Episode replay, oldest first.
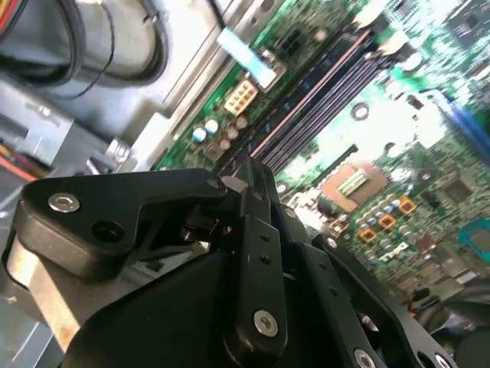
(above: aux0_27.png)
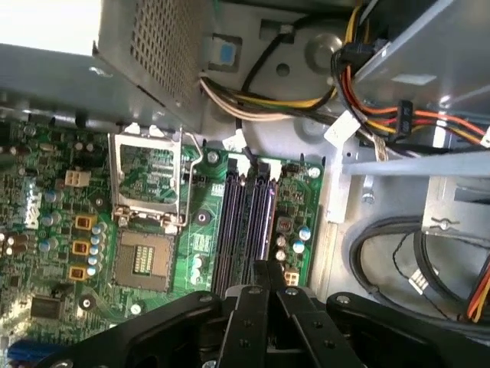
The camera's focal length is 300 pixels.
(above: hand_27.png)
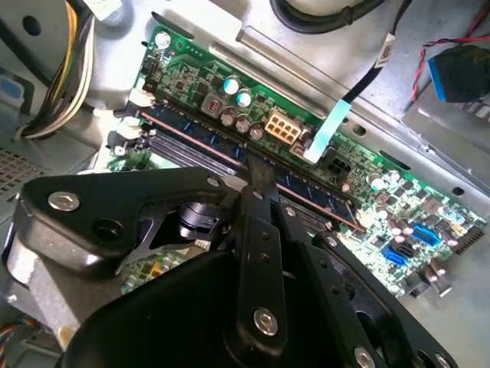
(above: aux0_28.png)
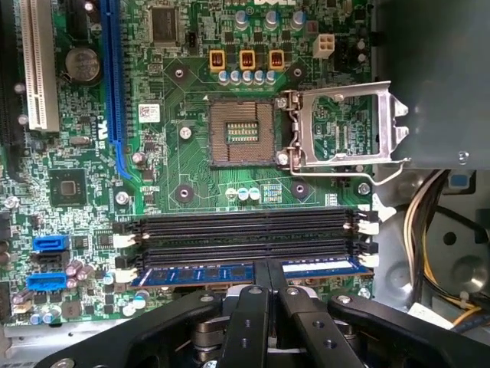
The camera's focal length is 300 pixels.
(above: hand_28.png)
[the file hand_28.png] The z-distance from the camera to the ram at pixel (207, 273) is 18.0 cm.
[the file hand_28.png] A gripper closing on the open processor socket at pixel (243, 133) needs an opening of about 4.0 cm.
